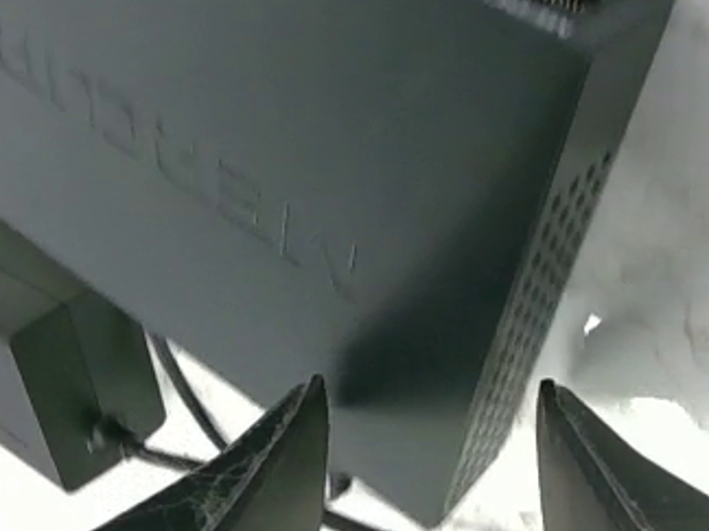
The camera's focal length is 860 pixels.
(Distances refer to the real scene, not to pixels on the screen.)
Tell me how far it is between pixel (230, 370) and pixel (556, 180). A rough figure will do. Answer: Approximately 0.09 m.
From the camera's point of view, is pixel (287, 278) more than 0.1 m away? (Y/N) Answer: Y.
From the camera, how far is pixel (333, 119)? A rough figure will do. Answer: Approximately 0.12 m.
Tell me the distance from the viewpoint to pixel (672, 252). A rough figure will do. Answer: Approximately 0.12 m.
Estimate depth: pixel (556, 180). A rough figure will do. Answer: Approximately 0.10 m.
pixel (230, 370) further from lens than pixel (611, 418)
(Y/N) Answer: Y.
